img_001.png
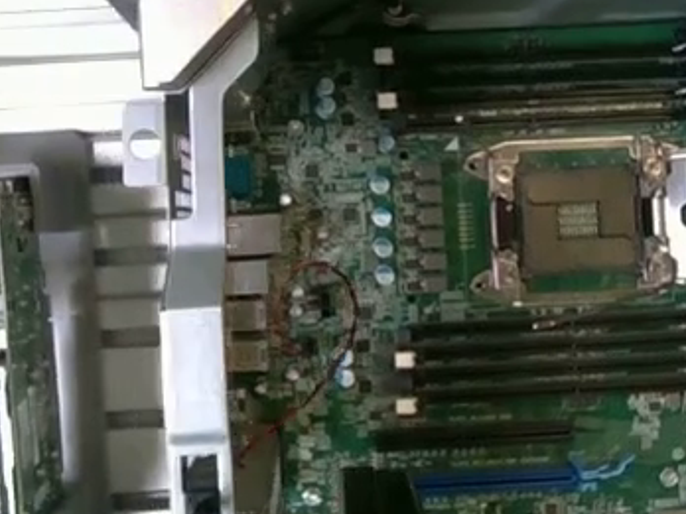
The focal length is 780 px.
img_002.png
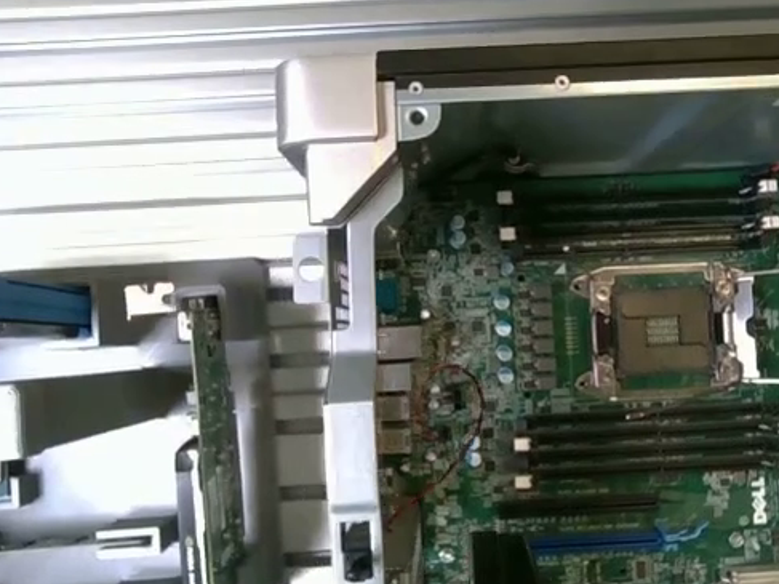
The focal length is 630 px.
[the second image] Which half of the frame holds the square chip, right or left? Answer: Right.
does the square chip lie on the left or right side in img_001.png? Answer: Right.
